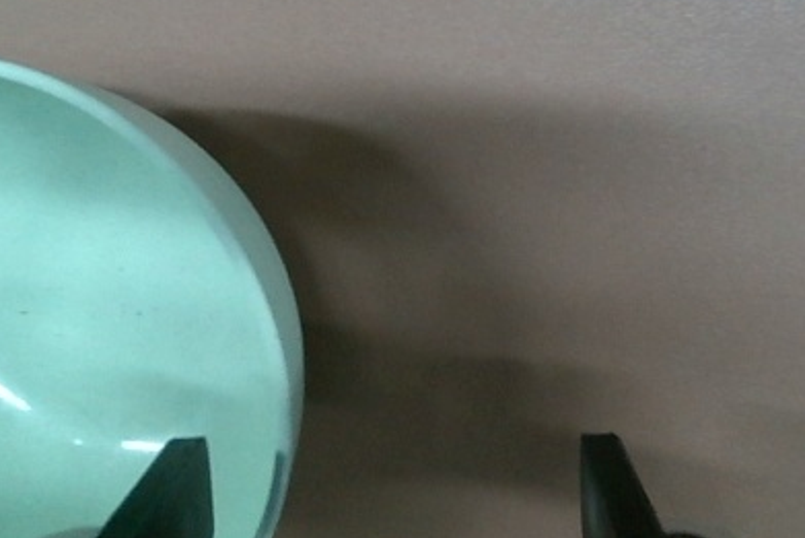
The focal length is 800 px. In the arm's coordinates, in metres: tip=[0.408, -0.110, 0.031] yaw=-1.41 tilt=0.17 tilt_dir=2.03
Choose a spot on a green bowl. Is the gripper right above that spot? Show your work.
Green bowl: pixel (40, 291)
Where the gripper would land: (428, 385)
Error right in the image ≈ -0.101 m
Error up in the image ≈ 0.022 m
Image right, in the arm's axes = (cos(yaw), sin(yaw)) = (cos(-1.41), sin(-1.41)) = (0.160, -0.987)
Image up, in the arm's axes = (-sin(yaw), cos(yaw)) = (0.987, 0.160)
Move = error right × image right + error up × image up = -0.101 × (0.160, -0.987) + 0.022 × (0.987, 0.160) = (0.006, 0.103) m
Goal = tip + move = (0.408, -0.110) + (0.006, 0.103) = (0.414, -0.007) m
Distance to move = √(0.006² + 0.103²) = 0.103 m
Lined up (within 0.02 m)? 0.103 ≥ 0.02, so no
